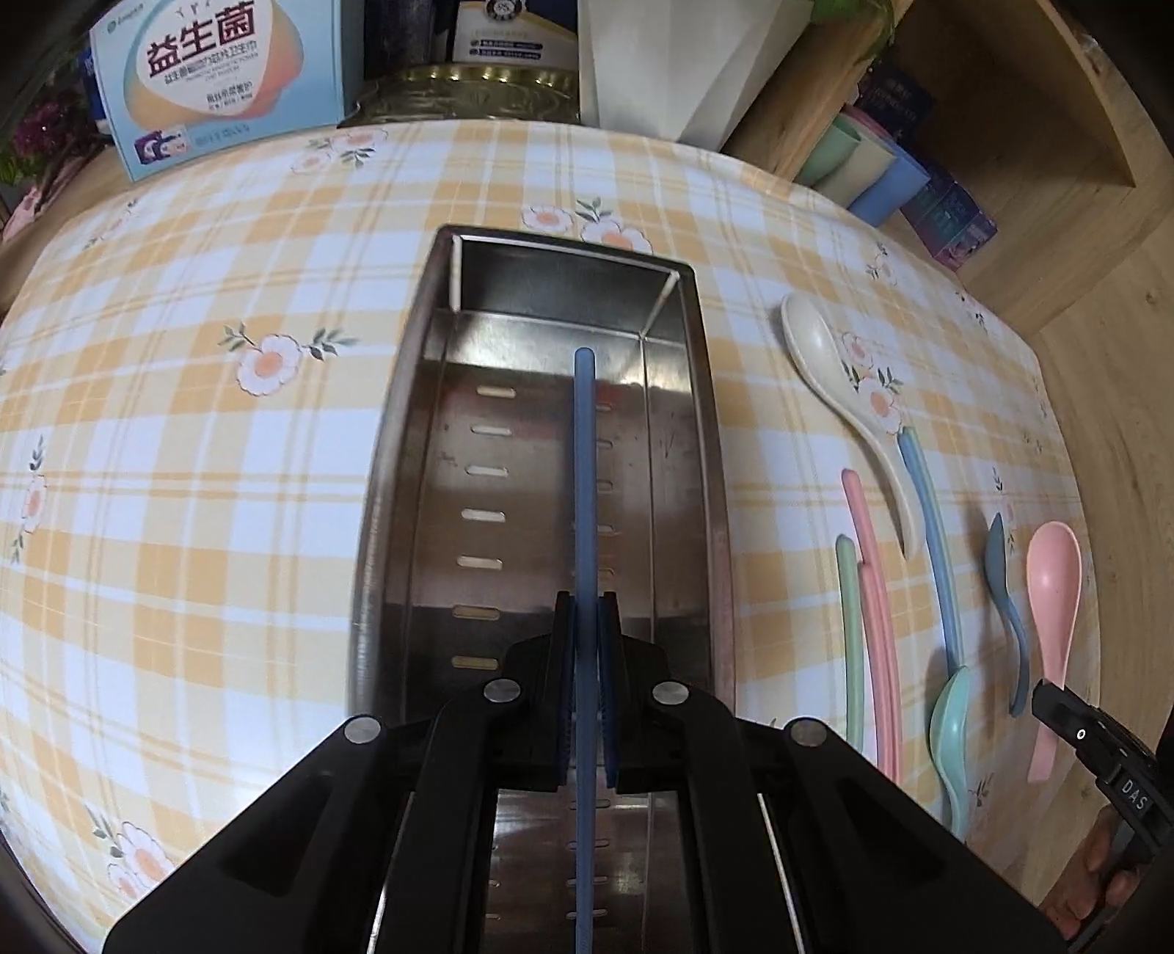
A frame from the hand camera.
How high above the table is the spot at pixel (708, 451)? Its height is 0.040 m.
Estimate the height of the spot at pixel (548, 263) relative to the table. It's 0.031 m up.
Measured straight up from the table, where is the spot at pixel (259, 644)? Its height is 0.000 m.
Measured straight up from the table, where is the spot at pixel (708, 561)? Its height is 0.038 m.
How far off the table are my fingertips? The tips are 0.015 m up.
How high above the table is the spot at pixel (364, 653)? It's 0.041 m up.
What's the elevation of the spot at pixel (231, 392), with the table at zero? Its height is 0.000 m.
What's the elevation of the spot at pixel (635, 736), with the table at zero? It's 0.067 m up.
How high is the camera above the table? It's 0.146 m up.
